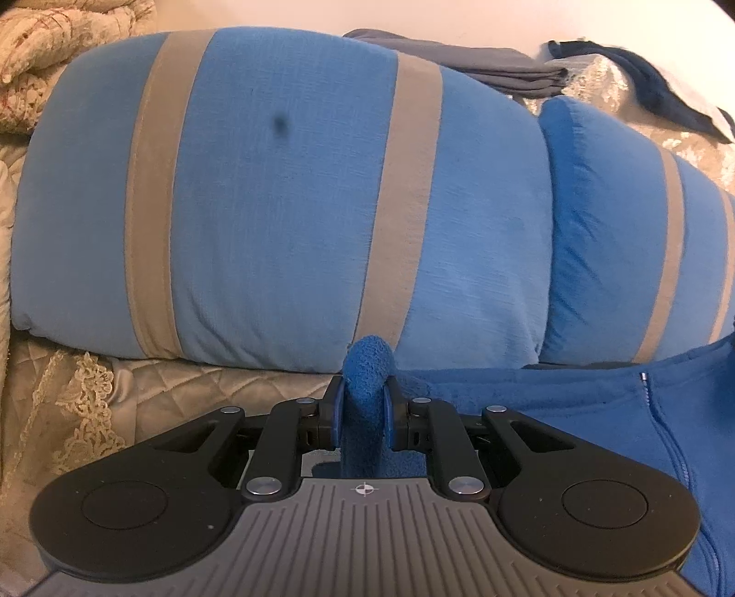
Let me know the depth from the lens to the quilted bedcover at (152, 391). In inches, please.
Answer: around 10.2 in
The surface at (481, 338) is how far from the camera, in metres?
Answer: around 0.292 m
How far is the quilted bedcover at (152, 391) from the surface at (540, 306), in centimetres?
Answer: around 37.6 cm
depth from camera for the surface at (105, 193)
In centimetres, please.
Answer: around 19.0 cm
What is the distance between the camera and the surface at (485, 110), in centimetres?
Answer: around 25.5 cm
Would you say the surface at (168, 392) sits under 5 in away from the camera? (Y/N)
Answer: N
